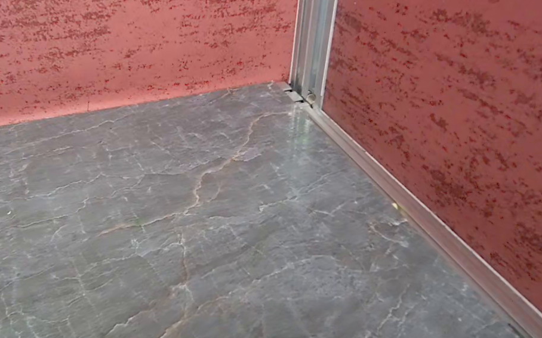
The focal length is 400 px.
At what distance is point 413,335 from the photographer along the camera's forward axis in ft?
0.818

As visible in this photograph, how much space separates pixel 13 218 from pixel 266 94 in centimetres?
29.1

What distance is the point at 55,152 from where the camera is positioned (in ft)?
1.159

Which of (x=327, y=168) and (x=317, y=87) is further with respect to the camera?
(x=317, y=87)

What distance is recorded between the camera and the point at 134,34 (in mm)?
428

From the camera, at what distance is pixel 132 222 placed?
0.294 metres

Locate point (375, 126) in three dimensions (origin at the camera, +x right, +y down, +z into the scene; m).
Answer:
(0.106, -0.043, 0.466)

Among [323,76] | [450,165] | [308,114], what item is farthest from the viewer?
[323,76]

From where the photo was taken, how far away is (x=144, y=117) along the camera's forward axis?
41.3cm

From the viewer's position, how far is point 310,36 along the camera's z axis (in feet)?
1.648

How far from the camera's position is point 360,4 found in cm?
44.9

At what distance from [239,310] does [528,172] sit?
22.5cm

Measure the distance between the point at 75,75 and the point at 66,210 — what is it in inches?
7.45

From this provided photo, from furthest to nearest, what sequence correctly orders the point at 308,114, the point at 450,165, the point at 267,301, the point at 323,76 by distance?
the point at 323,76 > the point at 308,114 > the point at 450,165 > the point at 267,301

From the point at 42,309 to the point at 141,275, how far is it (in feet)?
0.208

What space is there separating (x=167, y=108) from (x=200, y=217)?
0.169 metres

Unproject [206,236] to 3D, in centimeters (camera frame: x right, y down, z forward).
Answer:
(-4.9, 4.6, 29.1)

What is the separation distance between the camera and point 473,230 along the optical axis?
0.378 metres

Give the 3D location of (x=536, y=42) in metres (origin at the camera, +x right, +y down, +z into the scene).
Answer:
(0.168, -0.078, 0.302)

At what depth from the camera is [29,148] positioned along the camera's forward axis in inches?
13.93

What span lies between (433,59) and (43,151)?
362mm

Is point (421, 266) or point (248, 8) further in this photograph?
point (248, 8)
